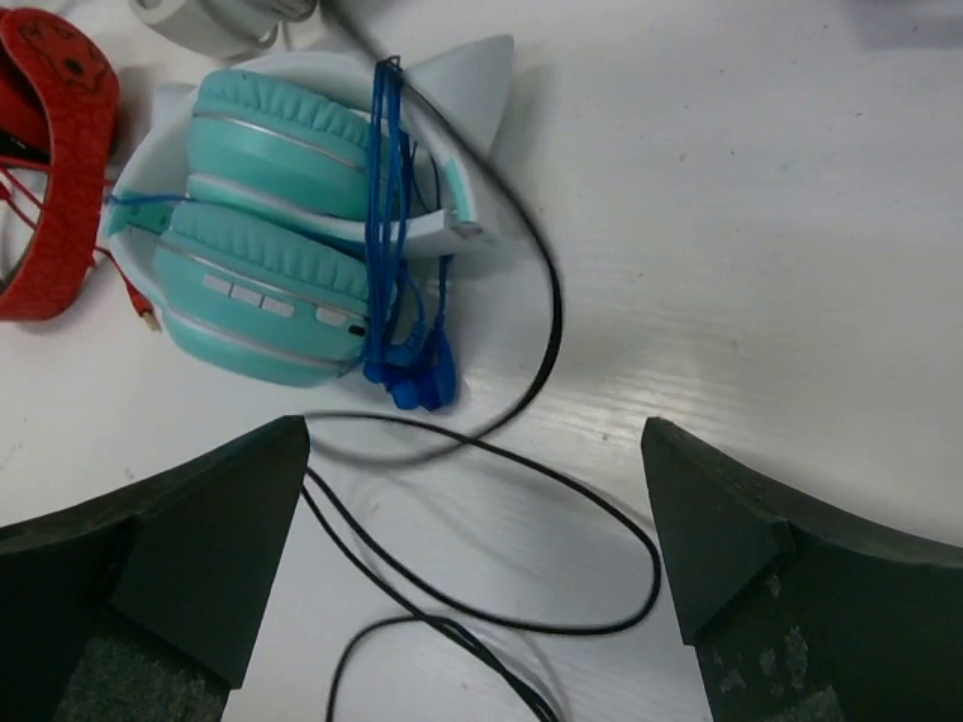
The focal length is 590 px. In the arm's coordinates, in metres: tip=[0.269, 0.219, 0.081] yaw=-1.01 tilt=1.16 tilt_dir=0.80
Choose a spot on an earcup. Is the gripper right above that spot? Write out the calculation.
Earcup: pixel (265, 304)
Spot straight below the gripper: (568, 449)
Gap right in the image ≈ -0.075 m
Gap up in the image ≈ 0.044 m
Image right, in the arm's axes = (cos(yaw), sin(yaw)) = (cos(-1.01), sin(-1.01)) = (0.532, -0.847)
Image up, in the arm's axes = (-sin(yaw), cos(yaw)) = (0.847, 0.532)
Move = gap right × image right + gap up × image up = -0.075 × (0.532, -0.847) + 0.044 × (0.847, 0.532) = (-0.003, 0.087) m
New position = tip + move = (0.269, 0.219) + (-0.003, 0.087) = (0.266, 0.306) m
Length of the move = √((-0.003)² + 0.087²) = 0.087 m
Lined up (within 0.02 m)? 0.087 ≥ 0.02, so no
